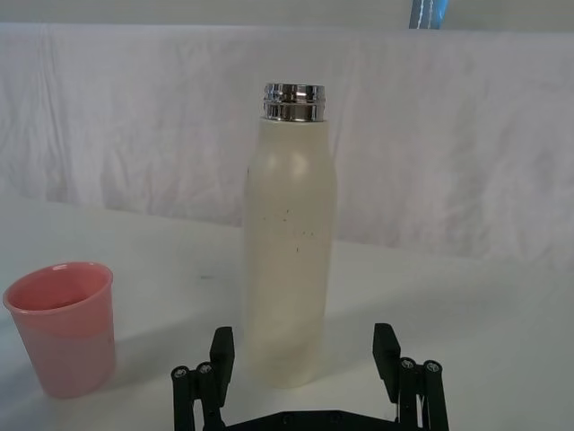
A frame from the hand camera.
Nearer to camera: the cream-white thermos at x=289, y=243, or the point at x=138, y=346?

cream-white thermos at x=289, y=243

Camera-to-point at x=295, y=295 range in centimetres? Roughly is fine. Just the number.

23

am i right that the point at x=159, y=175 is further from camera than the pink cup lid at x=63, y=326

yep

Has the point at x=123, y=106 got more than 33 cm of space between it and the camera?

yep

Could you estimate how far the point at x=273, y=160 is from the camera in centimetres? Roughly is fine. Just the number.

22

